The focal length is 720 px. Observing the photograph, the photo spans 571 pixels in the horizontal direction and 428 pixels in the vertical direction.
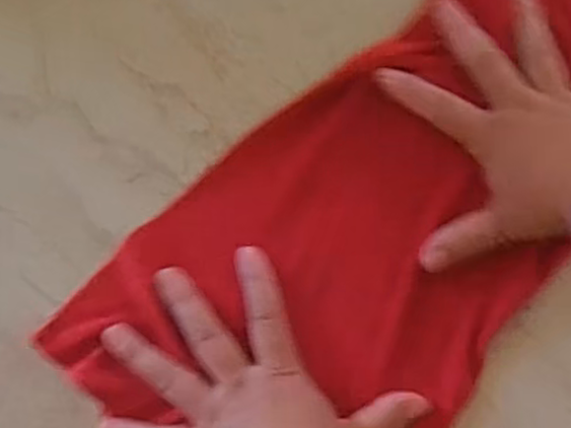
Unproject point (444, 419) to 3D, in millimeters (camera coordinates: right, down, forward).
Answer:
(96, 124, 426)

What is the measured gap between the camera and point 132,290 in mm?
449

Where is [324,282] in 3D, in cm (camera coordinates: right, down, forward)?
(2.4, 4.2, 44.1)

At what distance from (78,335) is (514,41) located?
0.326 m

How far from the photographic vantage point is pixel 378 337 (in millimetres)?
436

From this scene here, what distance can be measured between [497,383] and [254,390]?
147 mm

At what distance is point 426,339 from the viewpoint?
43.4cm

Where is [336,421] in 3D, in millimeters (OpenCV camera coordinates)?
(29, 119, 407)

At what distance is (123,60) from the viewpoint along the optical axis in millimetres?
485

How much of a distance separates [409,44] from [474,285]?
157 mm

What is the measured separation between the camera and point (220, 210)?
1.505 feet

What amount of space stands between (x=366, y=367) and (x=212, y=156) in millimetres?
166

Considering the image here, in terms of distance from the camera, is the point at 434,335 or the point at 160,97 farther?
the point at 160,97

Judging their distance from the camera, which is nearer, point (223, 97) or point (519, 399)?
point (519, 399)

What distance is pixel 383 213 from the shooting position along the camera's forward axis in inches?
17.47

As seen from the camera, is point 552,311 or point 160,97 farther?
point 160,97

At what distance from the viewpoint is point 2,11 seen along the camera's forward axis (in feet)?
1.639

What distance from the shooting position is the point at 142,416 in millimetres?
427

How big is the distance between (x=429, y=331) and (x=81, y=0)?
12.31 inches

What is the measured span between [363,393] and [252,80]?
0.211m

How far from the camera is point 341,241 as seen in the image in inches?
17.52
